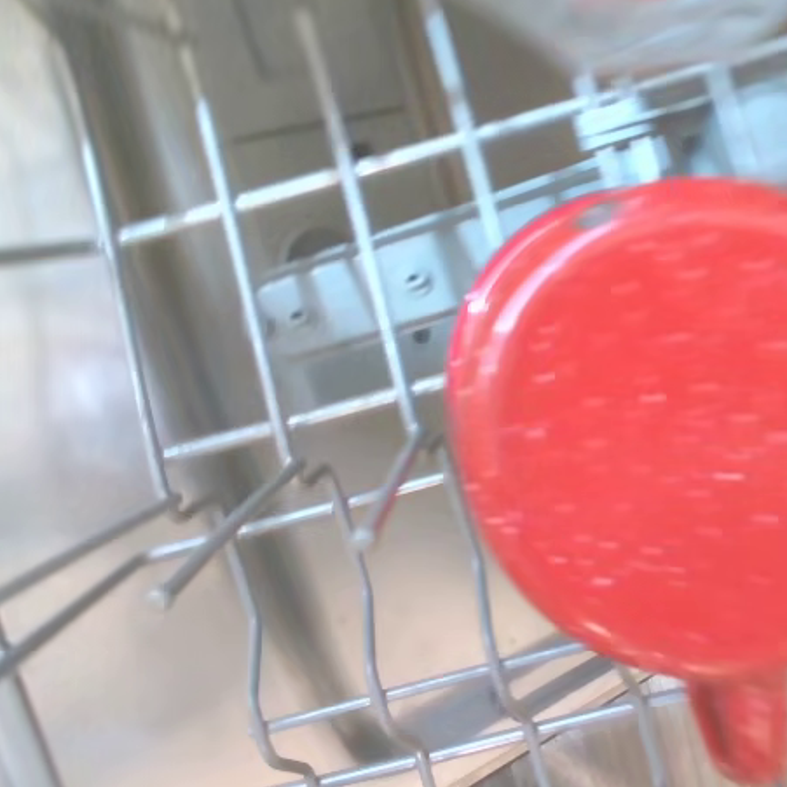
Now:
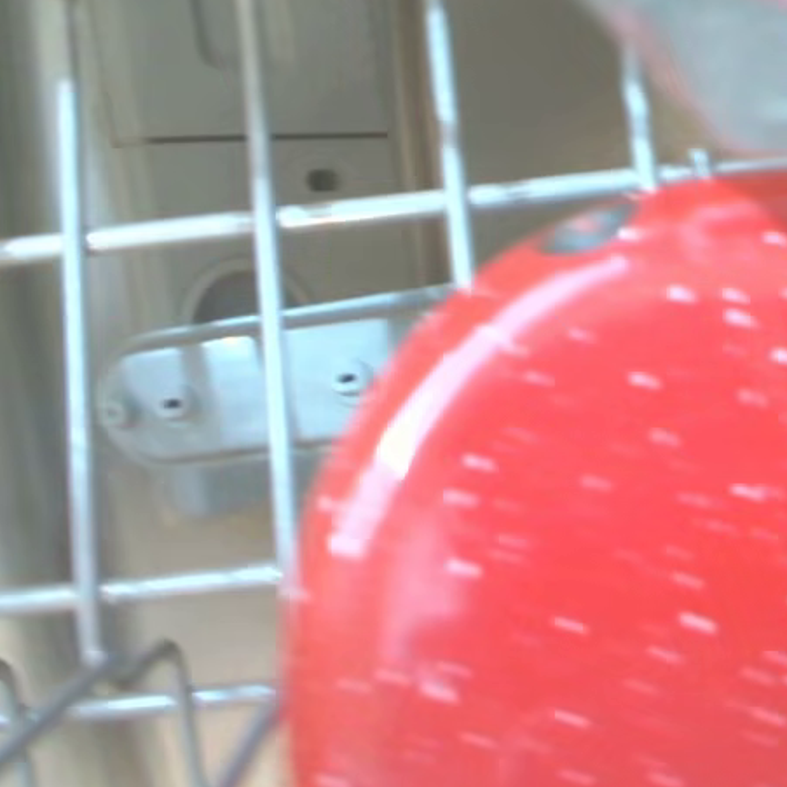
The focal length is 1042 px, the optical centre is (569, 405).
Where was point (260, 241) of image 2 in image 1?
[347, 188]
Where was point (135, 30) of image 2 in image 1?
[209, 58]
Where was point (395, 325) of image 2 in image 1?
[438, 236]
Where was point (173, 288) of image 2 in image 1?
[268, 247]
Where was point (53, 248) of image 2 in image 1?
[216, 212]
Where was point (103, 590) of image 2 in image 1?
[286, 422]
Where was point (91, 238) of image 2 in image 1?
[237, 202]
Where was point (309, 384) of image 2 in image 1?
[387, 287]
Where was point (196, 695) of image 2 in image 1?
[350, 502]
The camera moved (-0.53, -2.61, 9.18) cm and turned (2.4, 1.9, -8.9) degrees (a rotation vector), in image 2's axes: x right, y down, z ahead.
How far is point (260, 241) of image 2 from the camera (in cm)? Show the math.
Match in image 1: (347, 188)
Lens distortion: small
Without the rotation = (347, 188) rotated by (-2.4, -1.9, 8.9) degrees = (346, 197)
Disparity in x = 346 − 260 = 86 px
Pixels from centre = 346 − 569 = -223 px
Depth = (focal length × move right − pixels from centre × move ahead) ÷ disparity = (1042 × (-0.53) − (-223) × 9.18) ÷ 86 = (-552.26 − (-2047.14)) ÷ 86 = 1494.88 ÷ 86 = 17.4 cm
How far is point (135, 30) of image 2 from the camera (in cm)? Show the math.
Match in image 1: (209, 58)
Lens distortion: small
Without the rotation = (209, 58) rotated by (-2.4, -1.9, 8.9) degrees = (230, 48)
Disparity in x = 230 − 135 = 95 px
Pixels from centre = 230 − 569 = -339 px
Depth = (focal length × move right − pixels from centre × move ahead) ÷ disparity = (1042 × (-0.53) − (-339) × 9.18) ÷ 95 = (-552.26 − (-3112.02)) ÷ 95 = 2559.76 ÷ 95 = 26.9 cm
